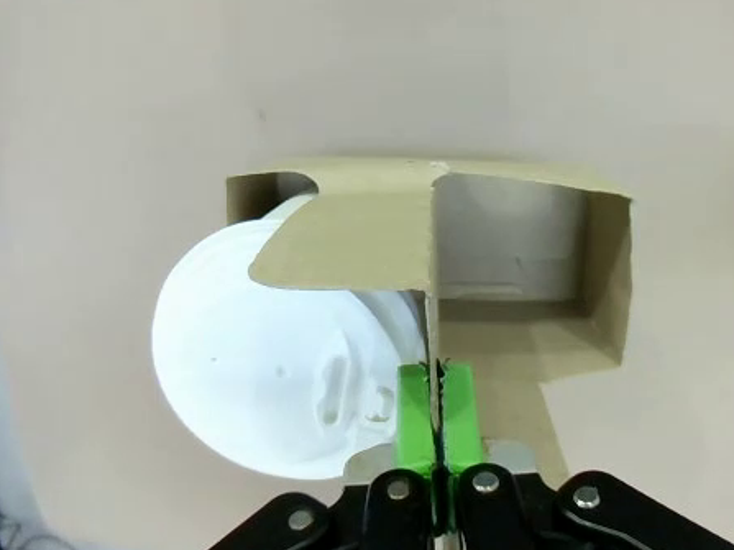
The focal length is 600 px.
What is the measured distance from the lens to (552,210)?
1.461 ft

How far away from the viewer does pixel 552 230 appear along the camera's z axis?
448mm

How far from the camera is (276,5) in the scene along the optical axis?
0.445 metres

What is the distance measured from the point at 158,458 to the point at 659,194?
0.508m

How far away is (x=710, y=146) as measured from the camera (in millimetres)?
417

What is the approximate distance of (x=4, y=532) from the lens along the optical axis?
1850 mm

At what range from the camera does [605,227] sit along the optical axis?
406 mm

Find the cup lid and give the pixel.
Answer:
(265, 370)

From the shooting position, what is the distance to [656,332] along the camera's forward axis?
0.450 metres

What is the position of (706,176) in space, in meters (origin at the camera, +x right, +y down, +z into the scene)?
(0.273, -0.079, 0.422)

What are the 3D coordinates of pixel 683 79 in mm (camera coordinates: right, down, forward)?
(252, -156, 411)

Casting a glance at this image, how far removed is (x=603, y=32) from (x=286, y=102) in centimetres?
25.8

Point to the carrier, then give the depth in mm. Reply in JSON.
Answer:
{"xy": [511, 271], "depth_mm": 458}

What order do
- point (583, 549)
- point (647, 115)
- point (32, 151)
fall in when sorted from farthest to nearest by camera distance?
point (32, 151) > point (647, 115) > point (583, 549)

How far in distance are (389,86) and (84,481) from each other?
496 mm

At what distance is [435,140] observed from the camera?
1.472ft

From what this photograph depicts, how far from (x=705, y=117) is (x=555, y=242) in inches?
6.45

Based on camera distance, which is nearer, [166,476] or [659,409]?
[659,409]

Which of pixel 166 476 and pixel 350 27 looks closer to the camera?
pixel 350 27
